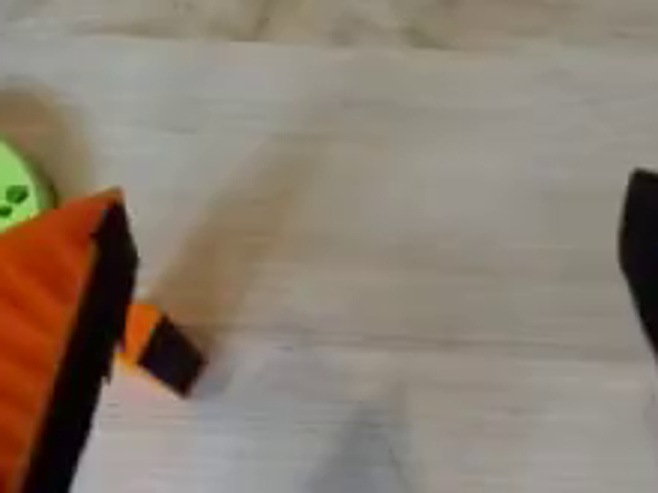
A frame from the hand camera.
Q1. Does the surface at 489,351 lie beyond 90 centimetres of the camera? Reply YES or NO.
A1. NO

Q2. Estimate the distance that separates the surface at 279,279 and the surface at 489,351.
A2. 9.3 centimetres

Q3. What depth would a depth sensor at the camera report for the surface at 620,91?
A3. 48.4 centimetres

